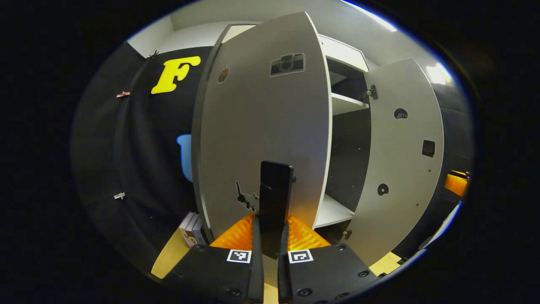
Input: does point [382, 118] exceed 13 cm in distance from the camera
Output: Yes
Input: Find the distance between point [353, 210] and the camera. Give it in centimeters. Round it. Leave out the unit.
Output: 42
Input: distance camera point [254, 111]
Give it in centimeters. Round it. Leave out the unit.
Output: 16
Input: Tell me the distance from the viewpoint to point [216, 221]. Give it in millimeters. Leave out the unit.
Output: 253
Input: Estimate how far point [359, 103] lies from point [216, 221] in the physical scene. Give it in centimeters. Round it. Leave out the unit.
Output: 56
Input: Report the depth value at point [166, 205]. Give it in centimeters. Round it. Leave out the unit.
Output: 61
